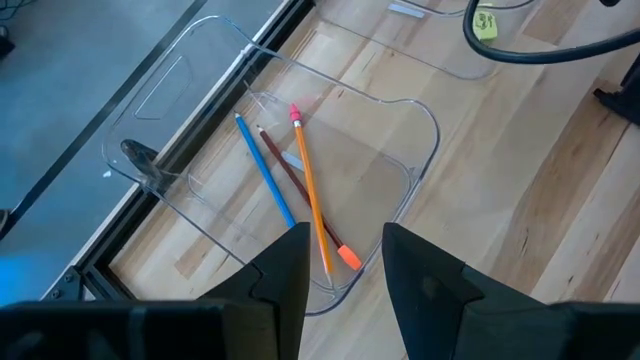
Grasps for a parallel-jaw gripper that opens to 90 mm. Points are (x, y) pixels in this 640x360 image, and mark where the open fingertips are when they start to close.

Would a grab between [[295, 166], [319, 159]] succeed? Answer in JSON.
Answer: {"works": true}

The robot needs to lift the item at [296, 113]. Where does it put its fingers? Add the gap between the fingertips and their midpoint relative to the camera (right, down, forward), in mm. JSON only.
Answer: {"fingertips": [[299, 186], [324, 179]], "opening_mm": 28, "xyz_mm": [-11, 0, 342]}

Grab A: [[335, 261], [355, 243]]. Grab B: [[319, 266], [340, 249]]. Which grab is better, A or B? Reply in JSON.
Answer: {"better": "A", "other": "finger_hits_object"}

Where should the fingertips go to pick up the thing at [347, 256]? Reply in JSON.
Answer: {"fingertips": [[336, 268], [360, 243]]}

